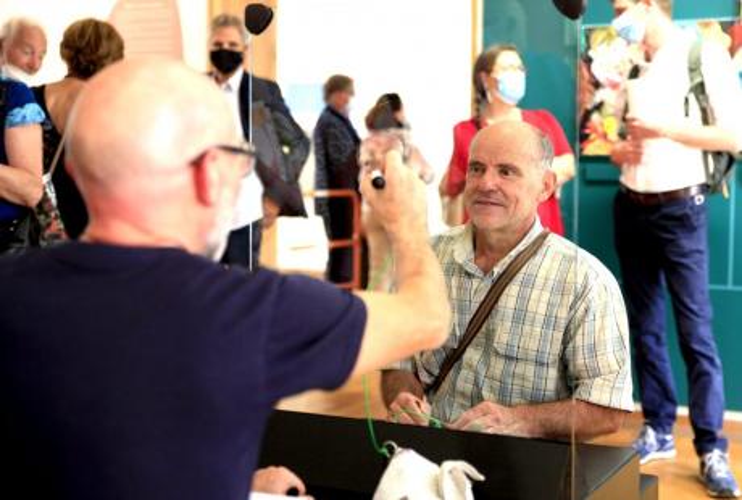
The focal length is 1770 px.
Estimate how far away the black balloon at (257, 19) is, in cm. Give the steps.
Opposite edges: (256, 2), (256, 35)
True size ≈ 6.9 cm
Size in the image = 35 - 2 = 33 px
Depth = focal length · true size / size in the image = 1770 · 6.9 / 33 = 370.1 cm
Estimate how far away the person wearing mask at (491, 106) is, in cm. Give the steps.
Opposite edges: (493, 46), (563, 234)
True size ≈ 38.6 cm
Size in the image = √((563 - 493)² + (234 - 46)²) = 201 px
Depth = focal length · true size / size in the image = 1770 · 38.6 / 201 = 339.9 cm
